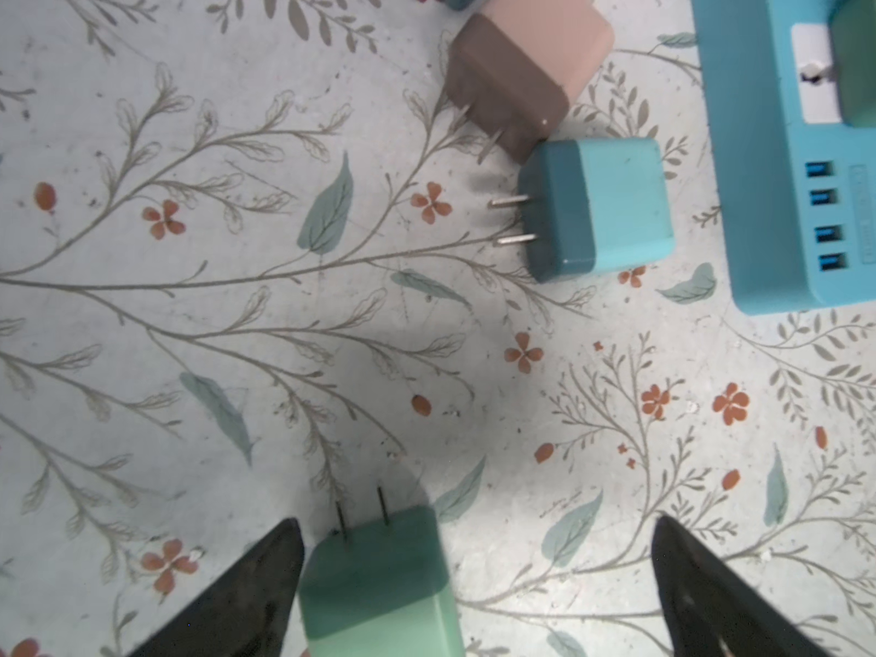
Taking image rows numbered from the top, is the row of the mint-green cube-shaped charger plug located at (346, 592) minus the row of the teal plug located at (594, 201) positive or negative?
positive
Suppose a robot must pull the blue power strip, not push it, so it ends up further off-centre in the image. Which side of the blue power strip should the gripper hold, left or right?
right
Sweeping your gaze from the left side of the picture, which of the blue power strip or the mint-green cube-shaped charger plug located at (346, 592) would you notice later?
the blue power strip
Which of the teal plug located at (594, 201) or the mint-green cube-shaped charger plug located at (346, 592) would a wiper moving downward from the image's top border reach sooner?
the teal plug
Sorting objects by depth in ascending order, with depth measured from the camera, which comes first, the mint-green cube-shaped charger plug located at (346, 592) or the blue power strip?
the mint-green cube-shaped charger plug
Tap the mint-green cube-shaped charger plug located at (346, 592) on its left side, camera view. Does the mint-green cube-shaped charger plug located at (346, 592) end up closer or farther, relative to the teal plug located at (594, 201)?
closer
